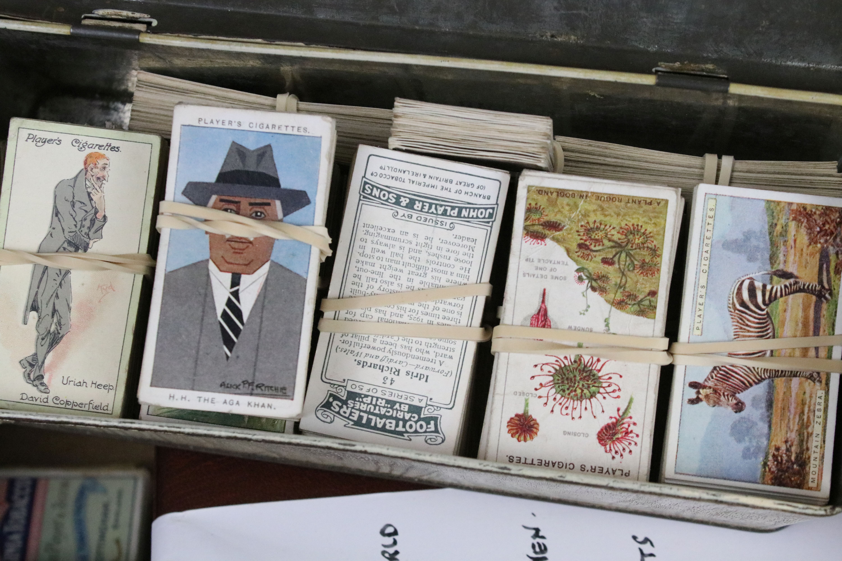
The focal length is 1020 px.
**Question:** Estimate the camera's range to the botanical card with sundew plant at (x=583, y=293).
**Answer:** Its depth is about 9.0 inches.

**Question:** Tell me how far it is between the surface at (x=571, y=423) and the botanical card with sundew plant at (x=583, y=293).
**Answer:** Estimated: 1.2 inches.

**Question:** Based on this photo, what's the distance between the surface at (x=570, y=81) and the surface at (x=583, y=117)?
**Answer:** About 0.7 inches apart.

**Question:** Need depth of the surface at (x=570, y=81) from the camera.
**Answer:** Close to 9.4 inches.

**Question:** Quick one: depth of the surface at (x=571, y=423)?
**Answer:** The surface at (x=571, y=423) sits about 9.0 inches away.

